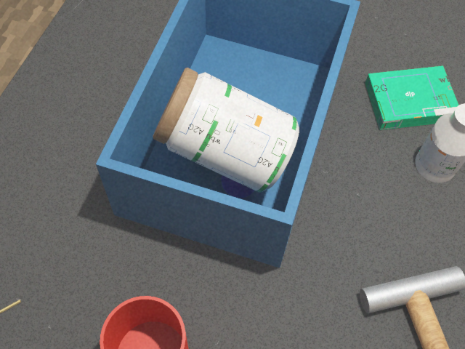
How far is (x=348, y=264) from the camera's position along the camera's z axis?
2.177 feet

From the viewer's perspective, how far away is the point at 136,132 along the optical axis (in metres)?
0.644

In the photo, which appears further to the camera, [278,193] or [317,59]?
[317,59]

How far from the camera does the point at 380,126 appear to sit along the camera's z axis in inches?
29.32

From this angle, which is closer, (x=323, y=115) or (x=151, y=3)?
(x=323, y=115)

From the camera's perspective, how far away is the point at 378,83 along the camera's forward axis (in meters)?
0.758

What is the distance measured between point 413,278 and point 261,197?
0.191 metres

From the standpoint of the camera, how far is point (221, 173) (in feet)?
1.982

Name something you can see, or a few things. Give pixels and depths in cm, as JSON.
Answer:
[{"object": "box", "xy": [410, 97], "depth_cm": 74.9}]

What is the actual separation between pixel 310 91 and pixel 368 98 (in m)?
0.077

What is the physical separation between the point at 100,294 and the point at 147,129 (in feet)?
0.625

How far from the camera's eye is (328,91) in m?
0.629

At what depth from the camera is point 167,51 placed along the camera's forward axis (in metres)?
0.665

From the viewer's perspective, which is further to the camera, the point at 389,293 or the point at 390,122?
the point at 390,122

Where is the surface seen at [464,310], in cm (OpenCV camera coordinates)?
(25.2, 14.8, 64.1)

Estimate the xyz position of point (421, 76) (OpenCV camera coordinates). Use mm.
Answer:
(245, -126, 765)

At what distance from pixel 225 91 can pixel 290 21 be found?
0.210 metres

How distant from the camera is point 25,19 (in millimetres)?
1621
